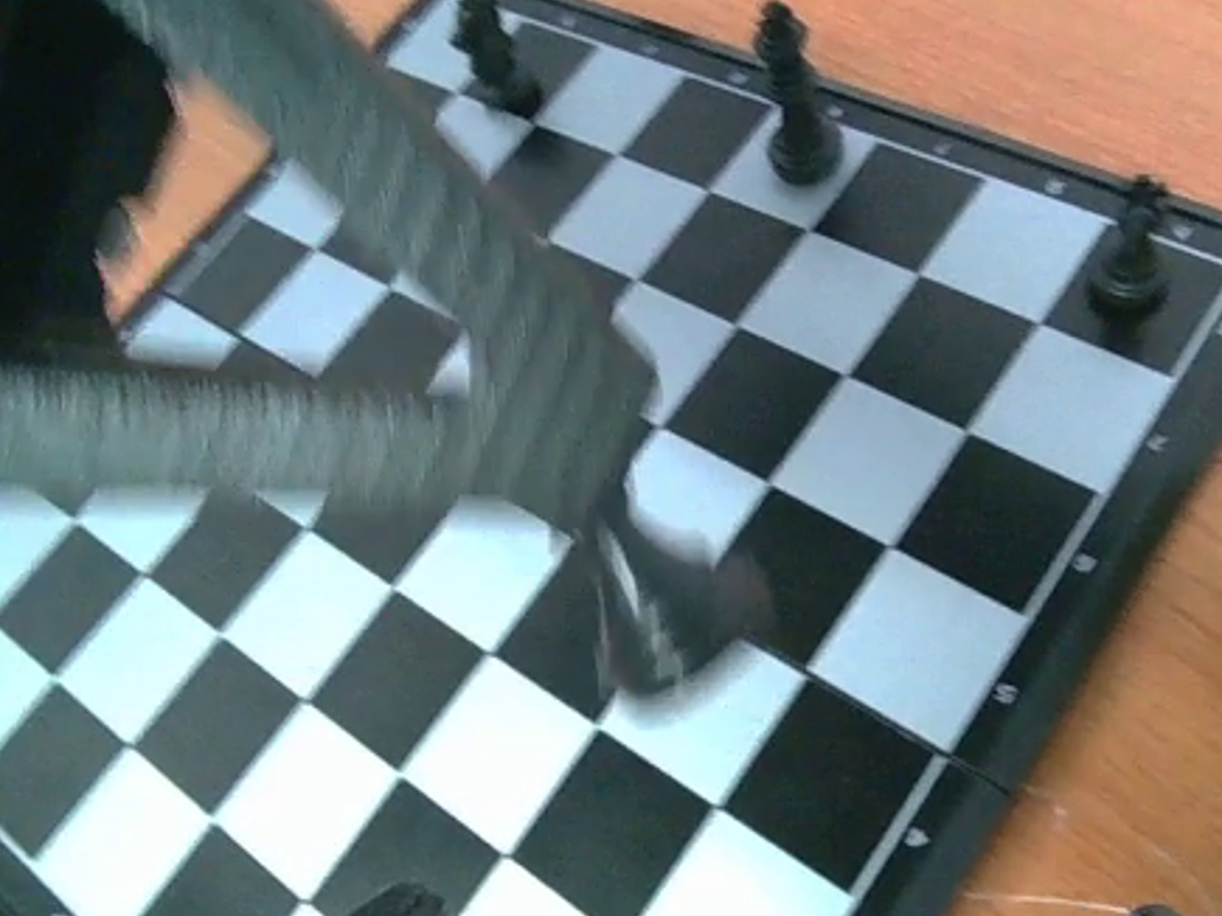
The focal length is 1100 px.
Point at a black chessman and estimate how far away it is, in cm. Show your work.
Location: (807, 139)
Edge pixels: (785, 4), (809, 182)
Size in the image = sqrt((809 - 785)^2 + (182 - 4)^2) = 180 px
Real size: about 4.3 cm
Depth = focal length * real size / size in the image = 1100 * 4.3 / 180 = 26.3 cm
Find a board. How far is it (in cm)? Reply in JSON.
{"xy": [184, 720], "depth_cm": 25.2}
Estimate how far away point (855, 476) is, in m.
0.241
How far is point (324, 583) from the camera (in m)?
0.259
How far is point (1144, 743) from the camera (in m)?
0.221
